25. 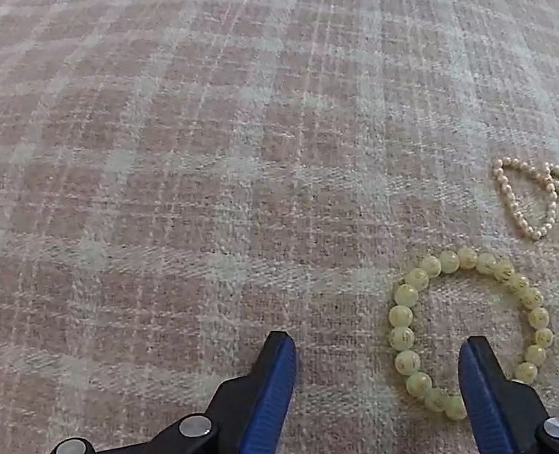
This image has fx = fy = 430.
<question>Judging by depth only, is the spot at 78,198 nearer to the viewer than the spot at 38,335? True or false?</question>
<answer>False</answer>
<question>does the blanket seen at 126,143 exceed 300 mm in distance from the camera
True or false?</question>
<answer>False</answer>
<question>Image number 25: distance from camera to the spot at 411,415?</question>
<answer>116 mm</answer>
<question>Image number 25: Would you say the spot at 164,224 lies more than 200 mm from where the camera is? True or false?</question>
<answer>False</answer>
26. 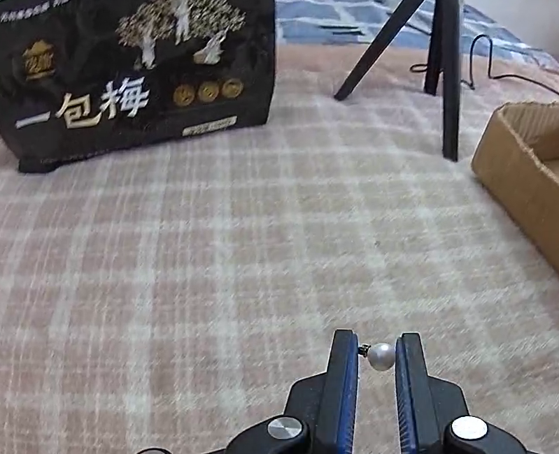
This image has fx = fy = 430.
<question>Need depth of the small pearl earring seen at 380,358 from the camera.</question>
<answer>117 mm</answer>
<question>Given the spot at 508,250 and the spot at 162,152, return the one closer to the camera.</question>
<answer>The spot at 508,250</answer>
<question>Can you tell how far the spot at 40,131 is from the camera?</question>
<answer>297 mm</answer>
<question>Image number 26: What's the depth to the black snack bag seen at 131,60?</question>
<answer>299 mm</answer>
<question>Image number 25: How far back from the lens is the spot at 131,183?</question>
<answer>154 mm</answer>
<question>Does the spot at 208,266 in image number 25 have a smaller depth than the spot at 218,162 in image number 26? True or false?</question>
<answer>True</answer>
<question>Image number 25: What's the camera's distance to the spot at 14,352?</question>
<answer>121 mm</answer>
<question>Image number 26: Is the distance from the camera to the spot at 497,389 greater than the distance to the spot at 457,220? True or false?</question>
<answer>False</answer>
